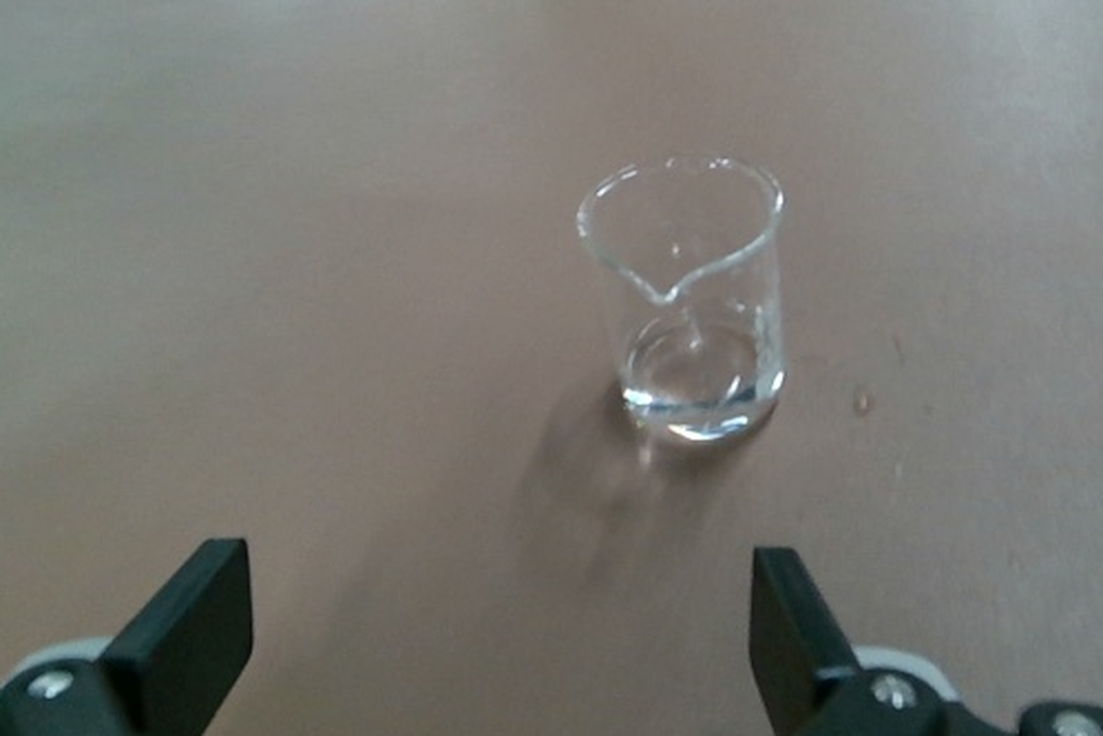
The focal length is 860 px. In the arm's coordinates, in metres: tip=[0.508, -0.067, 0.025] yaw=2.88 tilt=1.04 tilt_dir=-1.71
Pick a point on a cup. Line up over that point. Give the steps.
Cup: at (679, 230)
Going straight down, the gripper lands at: (548, 649)
Offset right in the image ≈ 0.045 m
Offset up in the image ≈ 0.140 m
Image right, in the arm's axes = (cos(yaw), sin(yaw)) = (cos(2.88), sin(2.88)) = (-0.966, 0.259)
Image up, in the arm's axes = (-sin(yaw), cos(yaw)) = (-0.259, -0.966)
Move = offset right × image right + offset up × image up = 0.045 × (-0.966, 0.259) + 0.140 × (-0.259, -0.966) = (-0.080, -0.124) m
Target = tip + move = (0.508, -0.067) + (-0.080, -0.124) = (0.428, -0.191) m
Distance to move = √((-0.080)² + (-0.124)²) = 0.148 m
Already lined up (within 0.02 m)? 0.148 ≥ 0.02, so no
